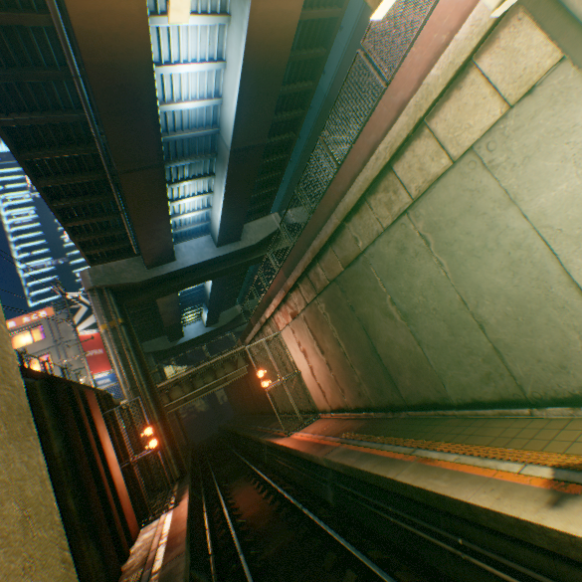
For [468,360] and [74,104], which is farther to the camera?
[74,104]

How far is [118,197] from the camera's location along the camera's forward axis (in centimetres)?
1610

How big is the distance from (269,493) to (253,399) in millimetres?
19435

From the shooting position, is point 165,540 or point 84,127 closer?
point 165,540

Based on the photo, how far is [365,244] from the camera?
887 cm

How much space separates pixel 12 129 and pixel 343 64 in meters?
16.3

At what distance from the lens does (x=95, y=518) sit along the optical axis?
8.95 meters

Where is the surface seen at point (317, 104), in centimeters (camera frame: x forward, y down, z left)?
(2062, -1226, -176)

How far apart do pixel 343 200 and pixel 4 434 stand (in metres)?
8.08

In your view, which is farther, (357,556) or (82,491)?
(82,491)

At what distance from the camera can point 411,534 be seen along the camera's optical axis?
6.44 meters

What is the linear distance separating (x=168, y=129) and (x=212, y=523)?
59.1 feet

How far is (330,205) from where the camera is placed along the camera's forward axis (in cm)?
994

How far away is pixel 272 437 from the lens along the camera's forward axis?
58.7ft

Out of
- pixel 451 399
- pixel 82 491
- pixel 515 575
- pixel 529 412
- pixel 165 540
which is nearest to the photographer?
pixel 515 575

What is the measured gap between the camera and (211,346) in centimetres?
6729

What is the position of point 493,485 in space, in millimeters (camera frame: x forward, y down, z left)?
(4968, 2960, -3088)

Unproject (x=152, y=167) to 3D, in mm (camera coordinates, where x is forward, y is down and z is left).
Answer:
(14715, -5810, 6497)

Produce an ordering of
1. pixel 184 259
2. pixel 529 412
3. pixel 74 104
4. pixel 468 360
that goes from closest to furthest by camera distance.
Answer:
pixel 529 412
pixel 468 360
pixel 74 104
pixel 184 259

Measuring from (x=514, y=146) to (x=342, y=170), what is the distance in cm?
455

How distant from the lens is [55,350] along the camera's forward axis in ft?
99.6

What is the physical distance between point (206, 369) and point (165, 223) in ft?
40.2

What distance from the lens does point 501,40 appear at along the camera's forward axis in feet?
15.1
